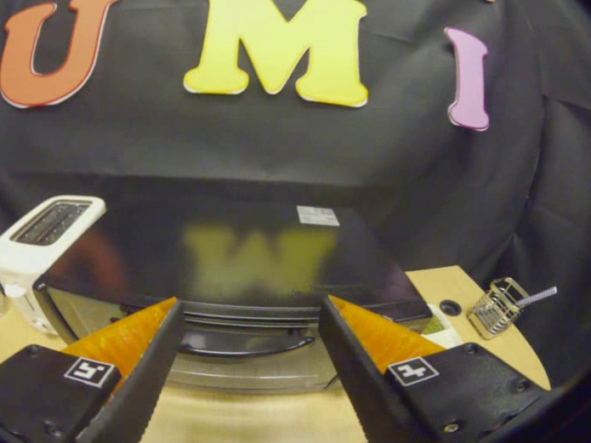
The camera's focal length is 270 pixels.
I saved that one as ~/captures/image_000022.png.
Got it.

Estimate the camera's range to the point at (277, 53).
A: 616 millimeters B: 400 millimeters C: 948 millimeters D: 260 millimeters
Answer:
B: 400 millimeters
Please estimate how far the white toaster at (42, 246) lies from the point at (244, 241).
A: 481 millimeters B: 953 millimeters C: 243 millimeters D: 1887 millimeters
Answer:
C: 243 millimeters
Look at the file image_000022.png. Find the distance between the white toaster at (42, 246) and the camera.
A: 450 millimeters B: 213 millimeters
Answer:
B: 213 millimeters
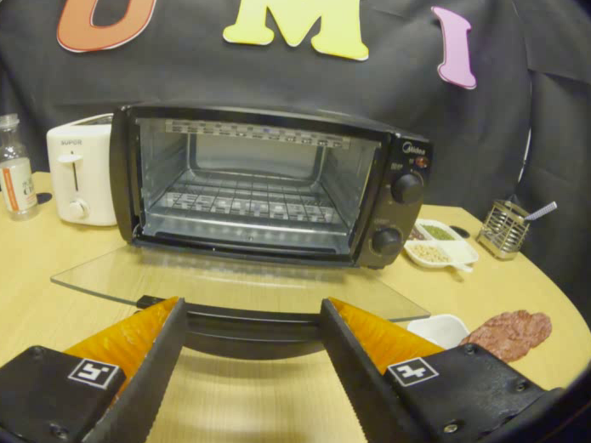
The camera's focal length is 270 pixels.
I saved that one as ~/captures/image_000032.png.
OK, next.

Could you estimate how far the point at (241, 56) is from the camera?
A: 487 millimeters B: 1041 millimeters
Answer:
A: 487 millimeters
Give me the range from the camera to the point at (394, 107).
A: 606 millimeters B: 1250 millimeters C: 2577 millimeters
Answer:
A: 606 millimeters
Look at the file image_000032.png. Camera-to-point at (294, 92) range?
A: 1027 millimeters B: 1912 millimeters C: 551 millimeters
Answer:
C: 551 millimeters
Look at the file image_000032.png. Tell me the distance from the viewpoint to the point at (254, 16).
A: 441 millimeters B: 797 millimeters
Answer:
A: 441 millimeters
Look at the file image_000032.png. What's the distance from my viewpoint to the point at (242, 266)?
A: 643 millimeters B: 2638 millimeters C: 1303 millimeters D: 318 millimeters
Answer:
D: 318 millimeters
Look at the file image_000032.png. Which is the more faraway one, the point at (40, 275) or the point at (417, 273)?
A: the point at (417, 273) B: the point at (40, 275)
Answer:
A: the point at (417, 273)
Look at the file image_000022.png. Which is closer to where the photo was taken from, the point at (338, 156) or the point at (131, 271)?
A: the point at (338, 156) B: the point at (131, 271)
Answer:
B: the point at (131, 271)
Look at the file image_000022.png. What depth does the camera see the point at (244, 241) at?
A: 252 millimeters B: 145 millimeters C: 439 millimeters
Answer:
A: 252 millimeters
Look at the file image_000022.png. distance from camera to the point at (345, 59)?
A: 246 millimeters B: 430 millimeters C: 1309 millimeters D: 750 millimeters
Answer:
B: 430 millimeters
